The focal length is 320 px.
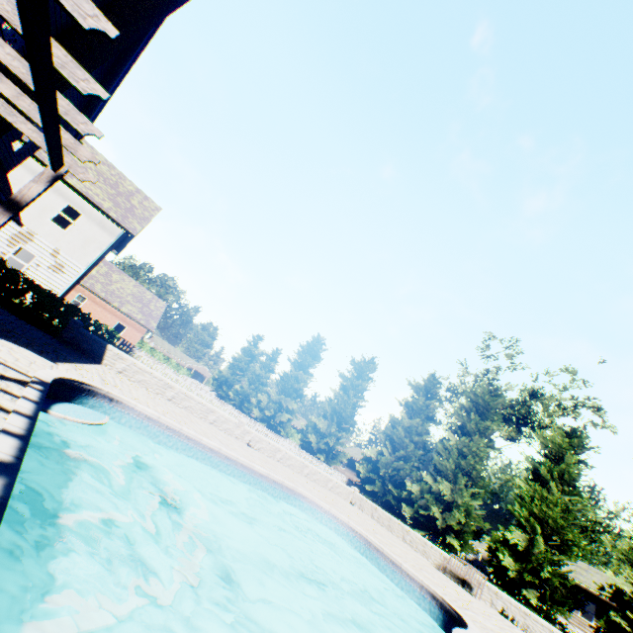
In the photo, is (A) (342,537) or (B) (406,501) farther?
(B) (406,501)

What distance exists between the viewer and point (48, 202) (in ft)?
60.8

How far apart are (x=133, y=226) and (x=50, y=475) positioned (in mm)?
19241

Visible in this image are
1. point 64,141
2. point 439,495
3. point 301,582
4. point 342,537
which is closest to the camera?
point 64,141

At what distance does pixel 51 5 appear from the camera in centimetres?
711

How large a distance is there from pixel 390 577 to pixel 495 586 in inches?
367

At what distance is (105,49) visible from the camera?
29.1ft

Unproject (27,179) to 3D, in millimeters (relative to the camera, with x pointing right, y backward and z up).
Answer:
(-16396, -17938, 7764)

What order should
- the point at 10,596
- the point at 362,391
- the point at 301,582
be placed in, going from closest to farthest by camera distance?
the point at 10,596 < the point at 301,582 < the point at 362,391

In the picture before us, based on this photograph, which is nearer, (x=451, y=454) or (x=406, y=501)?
(x=451, y=454)

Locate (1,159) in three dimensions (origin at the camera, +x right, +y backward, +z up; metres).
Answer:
(-10.36, -10.41, 5.15)

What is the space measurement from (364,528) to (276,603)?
590 centimetres

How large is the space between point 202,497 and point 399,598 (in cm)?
756

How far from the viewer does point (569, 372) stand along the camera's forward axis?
1113 inches

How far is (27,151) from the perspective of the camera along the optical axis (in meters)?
11.4

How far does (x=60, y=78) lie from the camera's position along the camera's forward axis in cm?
823

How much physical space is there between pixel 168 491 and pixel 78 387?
181 inches

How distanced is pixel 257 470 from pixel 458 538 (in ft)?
48.6

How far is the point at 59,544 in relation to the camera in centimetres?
555

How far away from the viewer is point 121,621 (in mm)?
5637

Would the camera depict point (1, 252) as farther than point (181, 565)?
Yes

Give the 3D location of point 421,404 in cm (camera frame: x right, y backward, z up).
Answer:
(872, -2619, -724)

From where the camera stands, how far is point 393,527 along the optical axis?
19.4 meters
